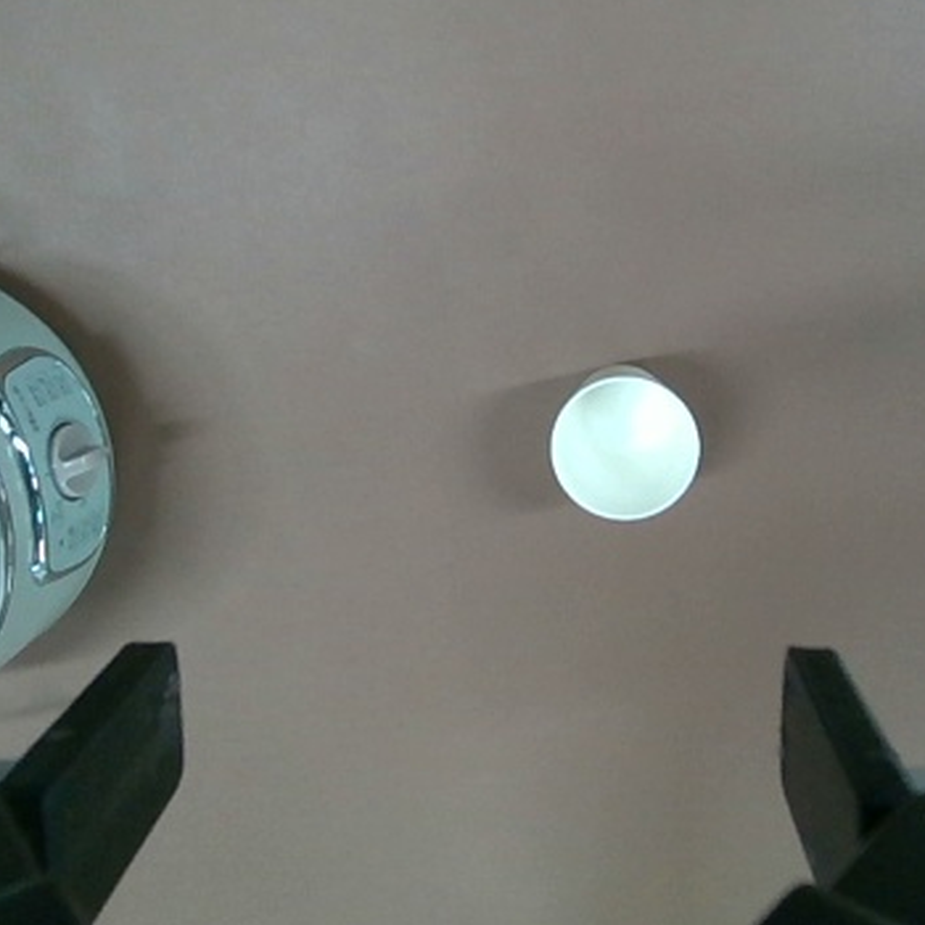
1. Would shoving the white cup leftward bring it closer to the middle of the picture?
yes
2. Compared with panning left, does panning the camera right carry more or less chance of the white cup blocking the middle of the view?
more
